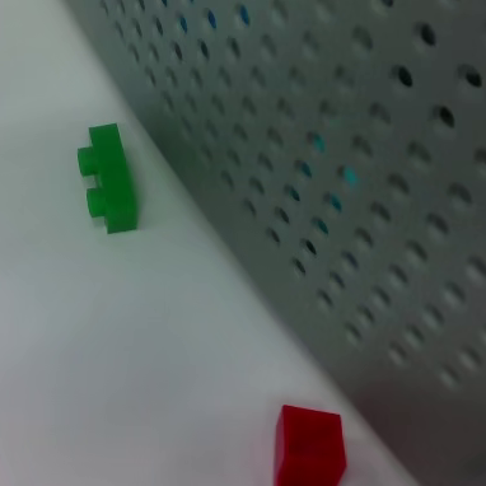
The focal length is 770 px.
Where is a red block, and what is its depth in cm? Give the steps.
Position in the image: (311, 449)
Edges: (275, 445), (345, 445)
Apparent size = 345 - 275 = 70 px
True size ≈ 1.7 cm
Depth = focal length × true size / apparent size = 770 × 1.7 / 70 = 18.7 cm
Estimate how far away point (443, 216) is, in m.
0.13
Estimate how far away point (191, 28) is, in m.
0.18
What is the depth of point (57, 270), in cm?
23.1
